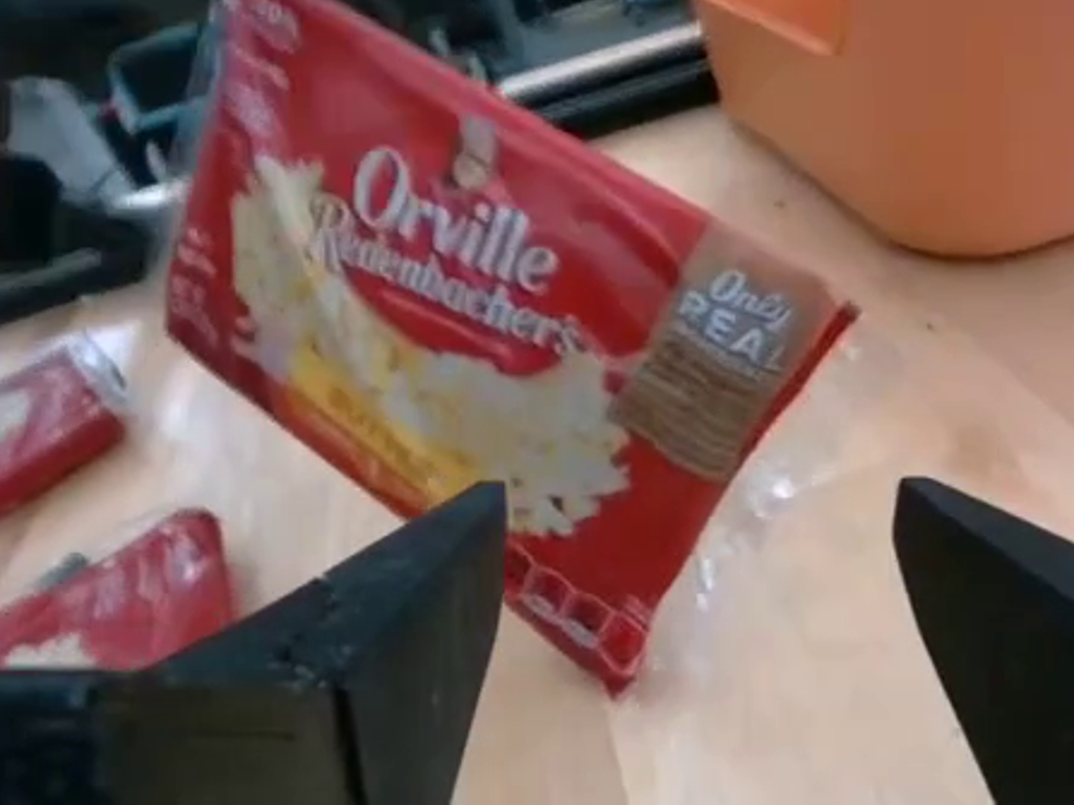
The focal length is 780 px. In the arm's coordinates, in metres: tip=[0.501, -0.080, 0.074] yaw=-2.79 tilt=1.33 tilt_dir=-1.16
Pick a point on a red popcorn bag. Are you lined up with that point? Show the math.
Red popcorn bag: pixel (135, 604)
Spot straight below the gripper: (769, 782)
Gap right in the picture ≈ -0.160 m
Gap up in the picture ≈ 0.055 m
Picture right, in the arm's axes = (cos(yaw), sin(yaw)) = (cos(-2.79), sin(-2.79)) = (-0.939, -0.344)
Picture up, in the arm's axes = (-sin(yaw), cos(yaw)) = (0.344, -0.939)
Move = gap right × picture right + gap up × picture up = -0.160 × (-0.939, -0.344) + 0.055 × (0.344, -0.939) = (0.169, 0.003) m
Target = tip + move = (0.501, -0.080) + (0.169, 0.003) = (0.670, -0.077) m
Distance to move = √(0.169² + 0.003²) = 0.169 m
Lined up (within 0.02 m)? 0.169 ≥ 0.02, so no
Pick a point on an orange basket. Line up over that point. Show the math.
Orange basket: pixel (1017, 87)
Spot straight below the gripper: (769, 782)
Gap right in the picture ≈ 0.105 m
Gap up in the picture ≈ 0.153 m
Picture right, in the arm's axes = (cos(yaw), sin(yaw)) = (cos(-2.79), sin(-2.79)) = (-0.939, -0.344)
Picture up, in the arm's axes = (-sin(yaw), cos(yaw)) = (0.344, -0.939)
Move = gap right × picture right + gap up × picture up = 0.105 × (-0.939, -0.344) + 0.153 × (0.344, -0.939) = (-0.046, -0.180) m
Target = tip + move = (0.501, -0.080) + (-0.046, -0.180) = (0.455, -0.260) m
Distance to move = √((-0.046)² + (-0.180)²) = 0.186 m
Lined up before moving (within 0.02 m)? 0.186 ≥ 0.02, so no
